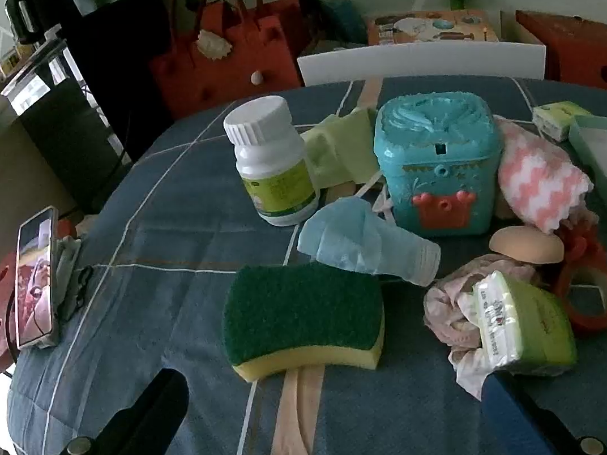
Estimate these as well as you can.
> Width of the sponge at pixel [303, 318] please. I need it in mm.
64 millimeters.
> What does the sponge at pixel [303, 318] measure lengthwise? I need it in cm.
9.5 centimeters.
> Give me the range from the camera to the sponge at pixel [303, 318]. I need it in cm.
19.5 centimeters.
